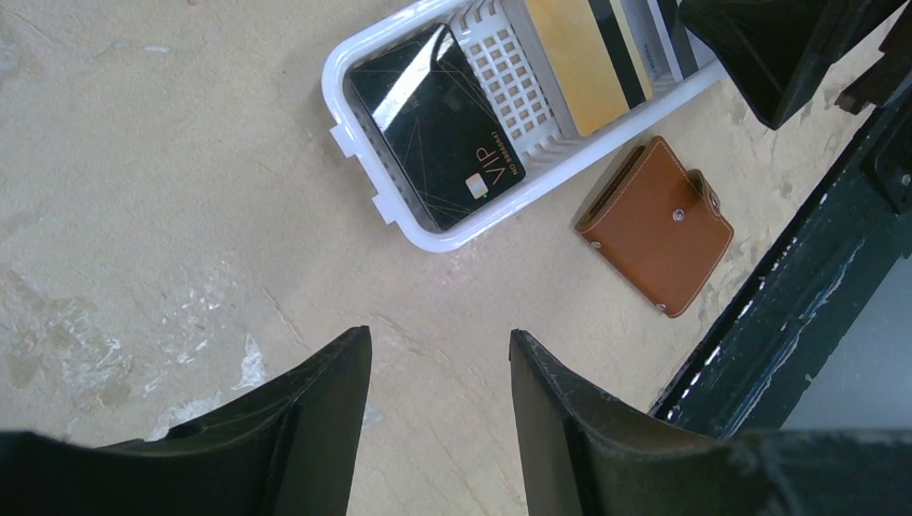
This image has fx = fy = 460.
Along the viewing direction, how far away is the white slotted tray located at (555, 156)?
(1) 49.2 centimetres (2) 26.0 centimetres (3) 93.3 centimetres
(2)
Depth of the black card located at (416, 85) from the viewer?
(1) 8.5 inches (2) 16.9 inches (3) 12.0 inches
(1)
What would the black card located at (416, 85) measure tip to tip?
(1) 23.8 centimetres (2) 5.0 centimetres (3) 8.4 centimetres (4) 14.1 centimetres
(3)
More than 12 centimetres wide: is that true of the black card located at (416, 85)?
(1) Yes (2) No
(2)
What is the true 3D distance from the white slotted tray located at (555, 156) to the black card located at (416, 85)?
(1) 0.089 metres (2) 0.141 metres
(1)
